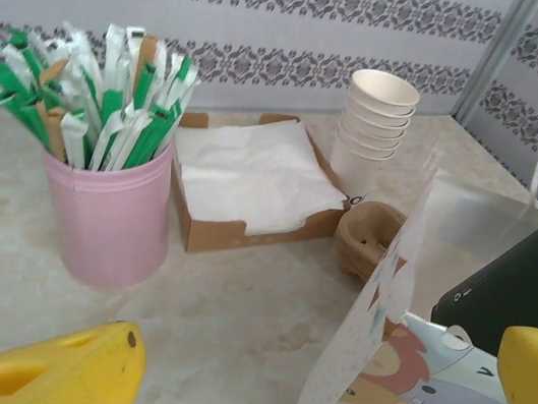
**Question:** Taking min over x of the image's centre point and the pink cup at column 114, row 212, which would be picked, the centre or the object?
**Answer:** The object.

**Question:** If only the left half of the picture were kept, would the pink cup be cropped out?
**Answer:** No.

